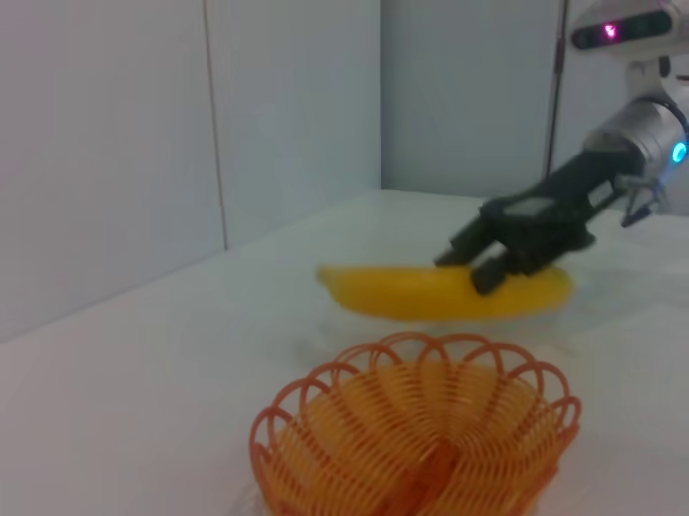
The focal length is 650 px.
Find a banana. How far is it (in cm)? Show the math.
Location: (398, 294)
Edge pixels: (444, 320), (445, 268)
Size in pixels = √((445 − 444)² + (320 − 268)²) = 52 px
Real size ≈ 3.3 cm
Depth = focal length × real size / size in pixels = 650 × 3.3 / 52 = 41.2 cm
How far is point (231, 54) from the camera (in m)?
0.678
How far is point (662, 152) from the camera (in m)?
0.449
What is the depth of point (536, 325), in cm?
50.4
